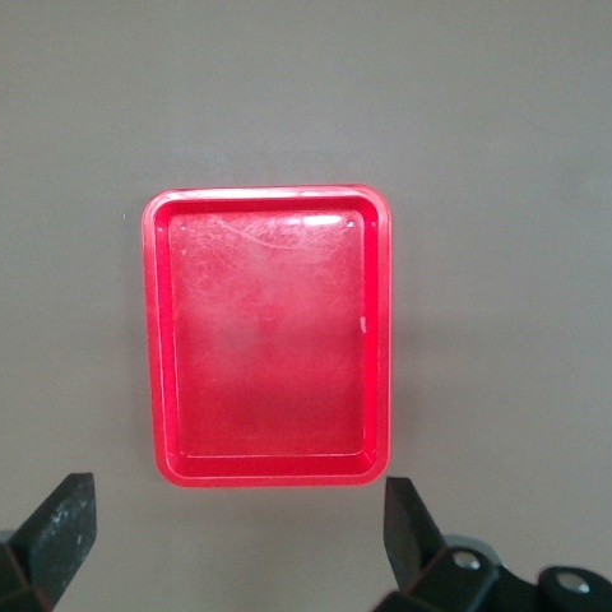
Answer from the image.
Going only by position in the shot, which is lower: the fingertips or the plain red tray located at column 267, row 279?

The fingertips are lower in the shot.

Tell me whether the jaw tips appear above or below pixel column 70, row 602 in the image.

The jaw tips appear above pixel column 70, row 602 in the image.

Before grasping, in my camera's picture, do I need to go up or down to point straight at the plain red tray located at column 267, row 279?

I'd say up.

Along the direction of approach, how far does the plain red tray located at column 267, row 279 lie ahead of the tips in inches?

16 inches from the fingertips.

